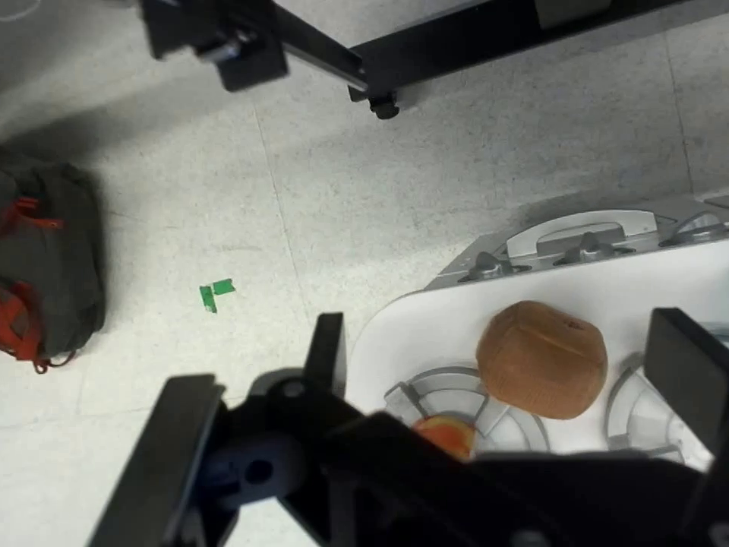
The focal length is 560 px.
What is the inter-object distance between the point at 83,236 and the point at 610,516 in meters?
1.078

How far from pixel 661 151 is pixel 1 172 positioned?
3.235 ft

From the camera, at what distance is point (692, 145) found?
0.709m

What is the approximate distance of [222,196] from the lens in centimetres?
98.4

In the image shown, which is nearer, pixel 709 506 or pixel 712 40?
pixel 709 506

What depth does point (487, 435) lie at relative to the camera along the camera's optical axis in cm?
39.7

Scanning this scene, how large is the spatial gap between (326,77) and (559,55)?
350mm

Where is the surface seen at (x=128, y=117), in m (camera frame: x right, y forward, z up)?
(-0.419, 1.023, 0.279)

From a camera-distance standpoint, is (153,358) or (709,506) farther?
(153,358)

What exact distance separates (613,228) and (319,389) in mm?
410

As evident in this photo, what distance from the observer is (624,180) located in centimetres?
74.6

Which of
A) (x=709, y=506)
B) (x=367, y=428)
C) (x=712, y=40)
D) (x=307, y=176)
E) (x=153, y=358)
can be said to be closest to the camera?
(x=709, y=506)

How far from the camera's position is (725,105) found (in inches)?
27.14

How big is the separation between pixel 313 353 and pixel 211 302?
94.0 centimetres

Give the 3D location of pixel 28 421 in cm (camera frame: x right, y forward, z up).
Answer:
(-72.4, 125.3, -32.0)

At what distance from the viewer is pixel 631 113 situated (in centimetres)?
72.9

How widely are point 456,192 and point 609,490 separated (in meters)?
0.770

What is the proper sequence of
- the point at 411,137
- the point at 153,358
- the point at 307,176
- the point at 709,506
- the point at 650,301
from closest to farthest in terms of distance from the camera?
the point at 709,506, the point at 650,301, the point at 411,137, the point at 307,176, the point at 153,358

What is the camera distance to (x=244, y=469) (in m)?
0.114

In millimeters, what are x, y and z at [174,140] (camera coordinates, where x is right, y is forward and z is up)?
(-331, 997, 233)

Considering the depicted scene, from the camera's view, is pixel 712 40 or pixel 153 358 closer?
pixel 712 40

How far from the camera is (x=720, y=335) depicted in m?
0.348

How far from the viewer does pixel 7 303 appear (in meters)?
1.010
